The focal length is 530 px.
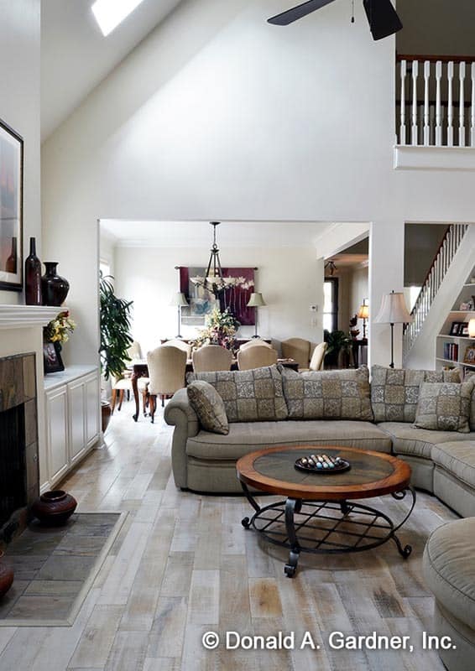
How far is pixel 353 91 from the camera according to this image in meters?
5.30

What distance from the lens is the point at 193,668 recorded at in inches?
78.4

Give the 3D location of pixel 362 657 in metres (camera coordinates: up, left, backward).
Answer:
(-1.26, -0.49, -2.07)

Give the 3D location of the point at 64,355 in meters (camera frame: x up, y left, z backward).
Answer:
(-0.19, 1.70, -5.20)

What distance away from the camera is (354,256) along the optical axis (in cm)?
1049

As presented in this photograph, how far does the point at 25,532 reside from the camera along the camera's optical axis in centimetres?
323

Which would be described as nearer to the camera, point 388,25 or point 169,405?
point 388,25

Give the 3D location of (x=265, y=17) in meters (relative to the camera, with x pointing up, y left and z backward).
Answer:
(3.16, -0.28, -5.26)

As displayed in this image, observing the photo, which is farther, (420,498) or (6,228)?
(420,498)

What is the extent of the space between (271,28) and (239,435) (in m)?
4.02

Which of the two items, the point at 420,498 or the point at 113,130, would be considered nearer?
the point at 420,498

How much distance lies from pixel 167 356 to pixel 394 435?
3142 mm

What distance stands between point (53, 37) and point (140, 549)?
3699mm

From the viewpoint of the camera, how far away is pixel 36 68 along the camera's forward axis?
3.55m

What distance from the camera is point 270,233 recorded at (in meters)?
8.50

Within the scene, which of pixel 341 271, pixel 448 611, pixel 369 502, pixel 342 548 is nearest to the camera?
pixel 448 611

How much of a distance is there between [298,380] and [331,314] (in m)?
8.77

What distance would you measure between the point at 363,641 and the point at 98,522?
6.03 feet

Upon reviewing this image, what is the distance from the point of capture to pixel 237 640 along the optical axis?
217cm

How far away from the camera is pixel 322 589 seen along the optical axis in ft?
8.43

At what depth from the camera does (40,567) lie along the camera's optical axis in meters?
2.78

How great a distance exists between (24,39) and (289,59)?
2.84 m

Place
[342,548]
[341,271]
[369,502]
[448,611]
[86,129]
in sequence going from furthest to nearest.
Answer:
[341,271] > [86,129] > [369,502] > [342,548] > [448,611]
